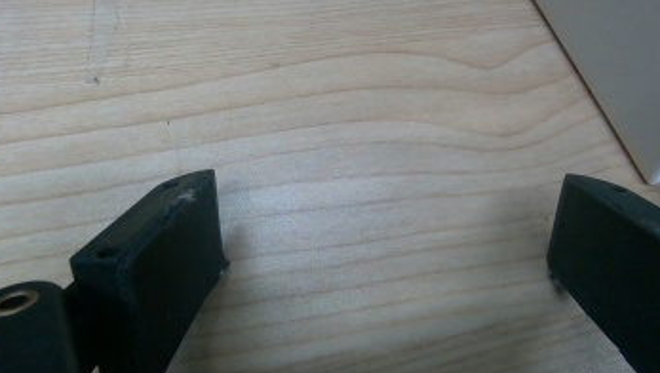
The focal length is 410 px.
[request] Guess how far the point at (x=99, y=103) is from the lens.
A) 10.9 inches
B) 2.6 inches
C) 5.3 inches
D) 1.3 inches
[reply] C)
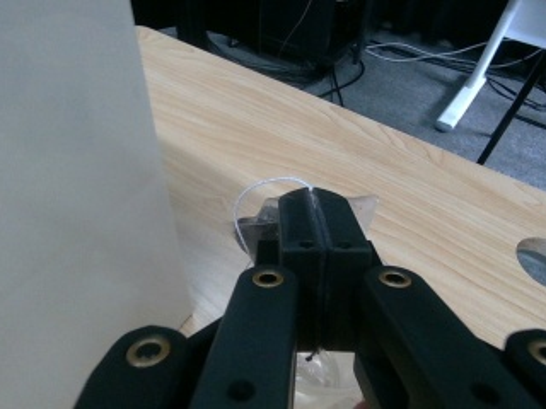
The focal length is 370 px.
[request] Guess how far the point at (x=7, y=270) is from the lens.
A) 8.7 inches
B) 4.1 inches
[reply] B)
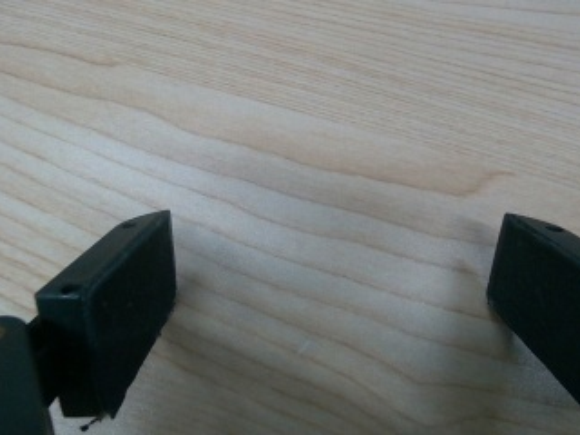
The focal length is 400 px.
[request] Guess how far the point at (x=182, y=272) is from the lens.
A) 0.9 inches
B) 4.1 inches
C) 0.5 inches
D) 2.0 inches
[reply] B)
